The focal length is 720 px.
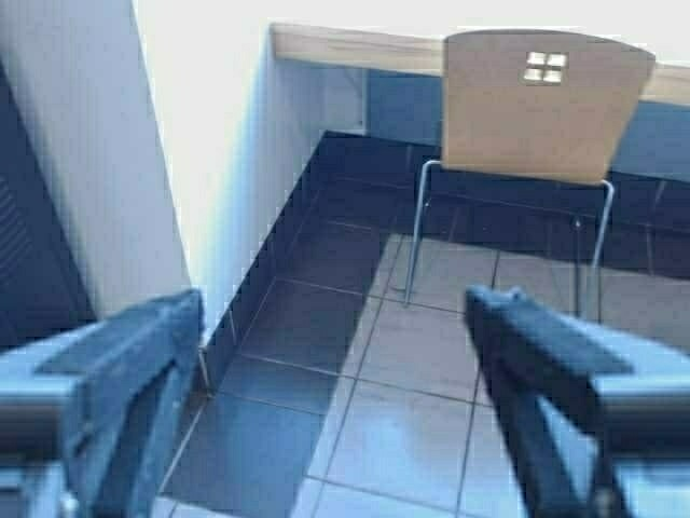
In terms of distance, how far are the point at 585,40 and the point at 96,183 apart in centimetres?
88.8

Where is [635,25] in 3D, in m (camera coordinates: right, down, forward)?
(0.599, -0.520, 1.462)

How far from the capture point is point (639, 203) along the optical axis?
79.59 inches

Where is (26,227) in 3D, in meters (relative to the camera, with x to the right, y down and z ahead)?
(-0.547, -0.087, 1.222)

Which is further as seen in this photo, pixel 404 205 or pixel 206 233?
pixel 404 205

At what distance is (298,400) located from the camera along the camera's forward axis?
1.619 m

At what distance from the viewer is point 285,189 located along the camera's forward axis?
1.825m

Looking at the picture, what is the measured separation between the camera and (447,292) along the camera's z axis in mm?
1863

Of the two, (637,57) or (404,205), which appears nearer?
(637,57)

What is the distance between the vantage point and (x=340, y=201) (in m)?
2.139

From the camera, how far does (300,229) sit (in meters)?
2.042

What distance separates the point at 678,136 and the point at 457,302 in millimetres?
700

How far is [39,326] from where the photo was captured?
4.304 ft

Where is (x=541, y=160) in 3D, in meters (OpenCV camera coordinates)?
(0.409, -0.244, 1.475)

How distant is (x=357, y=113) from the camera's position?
2005mm

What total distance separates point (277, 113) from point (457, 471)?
2.934 feet

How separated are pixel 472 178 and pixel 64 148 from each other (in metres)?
1.226

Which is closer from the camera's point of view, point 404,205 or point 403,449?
point 403,449

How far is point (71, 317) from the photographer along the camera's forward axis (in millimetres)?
1412

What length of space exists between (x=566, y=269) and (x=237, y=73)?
104.3cm

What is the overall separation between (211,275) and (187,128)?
1.142 feet
